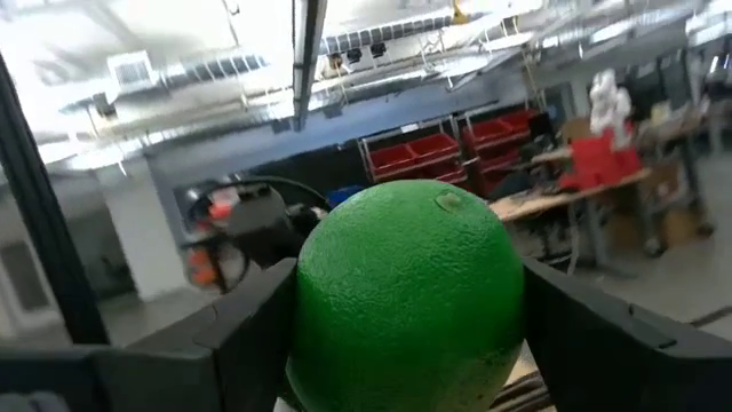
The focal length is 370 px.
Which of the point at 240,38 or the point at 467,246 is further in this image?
the point at 240,38

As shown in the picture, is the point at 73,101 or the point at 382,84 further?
the point at 382,84

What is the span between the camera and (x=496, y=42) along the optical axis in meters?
4.926

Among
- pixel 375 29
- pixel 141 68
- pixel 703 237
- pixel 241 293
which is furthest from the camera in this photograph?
pixel 375 29

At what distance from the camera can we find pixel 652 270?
9.219 ft

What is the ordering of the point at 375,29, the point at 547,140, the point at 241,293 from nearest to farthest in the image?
the point at 241,293
the point at 375,29
the point at 547,140

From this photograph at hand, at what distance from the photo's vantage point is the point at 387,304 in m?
0.080

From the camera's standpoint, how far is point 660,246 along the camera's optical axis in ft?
10.071

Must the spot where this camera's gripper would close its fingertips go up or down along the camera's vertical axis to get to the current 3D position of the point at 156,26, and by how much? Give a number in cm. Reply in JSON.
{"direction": "up", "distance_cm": 155.2}

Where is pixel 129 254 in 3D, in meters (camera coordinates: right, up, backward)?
(-3.218, -0.628, -4.970)

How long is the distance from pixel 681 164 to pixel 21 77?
18.690 ft

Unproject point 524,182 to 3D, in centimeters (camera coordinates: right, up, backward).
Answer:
(140.5, 23.0, -329.5)

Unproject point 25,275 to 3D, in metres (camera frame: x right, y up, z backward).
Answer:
(-4.113, -0.806, -4.406)

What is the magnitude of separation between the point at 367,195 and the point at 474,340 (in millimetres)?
44

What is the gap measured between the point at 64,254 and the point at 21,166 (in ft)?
0.434

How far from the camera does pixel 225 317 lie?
6.8 centimetres

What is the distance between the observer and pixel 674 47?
4427 mm

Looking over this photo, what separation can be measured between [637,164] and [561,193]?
62.3 cm

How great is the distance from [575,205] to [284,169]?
3331mm

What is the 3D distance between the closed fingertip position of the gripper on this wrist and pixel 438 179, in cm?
463.1

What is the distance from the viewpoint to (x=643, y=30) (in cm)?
451.2

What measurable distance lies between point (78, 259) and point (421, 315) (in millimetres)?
647

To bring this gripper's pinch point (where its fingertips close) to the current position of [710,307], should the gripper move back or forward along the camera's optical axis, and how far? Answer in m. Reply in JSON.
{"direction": "forward", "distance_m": 2.085}

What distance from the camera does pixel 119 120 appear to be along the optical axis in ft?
14.021

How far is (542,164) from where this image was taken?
3.787 meters

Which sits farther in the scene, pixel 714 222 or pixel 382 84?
pixel 382 84

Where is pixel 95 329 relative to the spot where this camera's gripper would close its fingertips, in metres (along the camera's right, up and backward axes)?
(-0.416, -0.161, -0.436)
